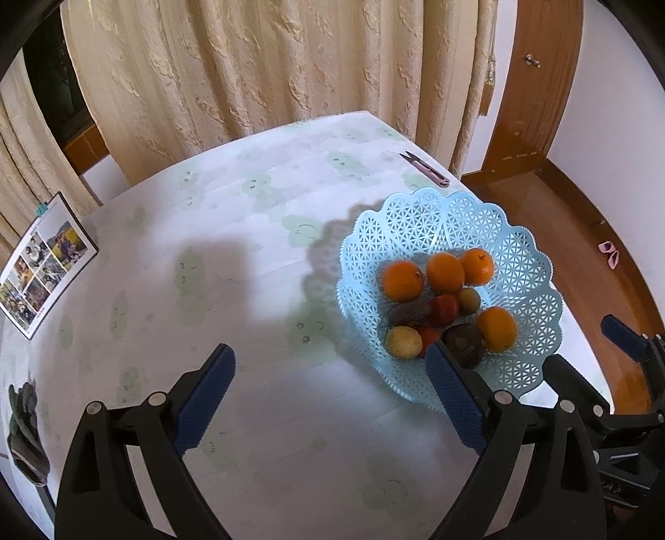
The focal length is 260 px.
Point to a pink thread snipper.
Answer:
(423, 168)

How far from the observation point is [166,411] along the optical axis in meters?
0.06

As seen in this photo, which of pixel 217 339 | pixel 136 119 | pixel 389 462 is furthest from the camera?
pixel 136 119

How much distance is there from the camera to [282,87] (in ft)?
1.71

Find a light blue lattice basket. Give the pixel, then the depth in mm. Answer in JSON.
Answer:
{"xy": [515, 253], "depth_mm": 216}

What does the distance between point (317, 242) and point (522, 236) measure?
226mm

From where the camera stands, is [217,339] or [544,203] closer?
[217,339]

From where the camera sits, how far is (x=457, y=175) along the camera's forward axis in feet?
3.07

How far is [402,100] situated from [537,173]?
5.951 ft

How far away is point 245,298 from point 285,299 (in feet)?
0.14

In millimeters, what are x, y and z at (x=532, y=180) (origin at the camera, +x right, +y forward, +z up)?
(1631, 1481, 754)

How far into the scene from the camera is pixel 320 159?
37.1 cm

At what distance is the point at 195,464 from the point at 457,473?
0.758 feet

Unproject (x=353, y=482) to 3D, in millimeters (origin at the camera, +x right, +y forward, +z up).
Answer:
(19, 153, -167)

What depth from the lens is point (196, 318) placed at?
0.24 meters

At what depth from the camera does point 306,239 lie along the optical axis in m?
0.29

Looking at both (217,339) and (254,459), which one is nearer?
(254,459)

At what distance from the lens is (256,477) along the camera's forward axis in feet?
0.52

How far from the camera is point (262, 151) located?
0.40 meters
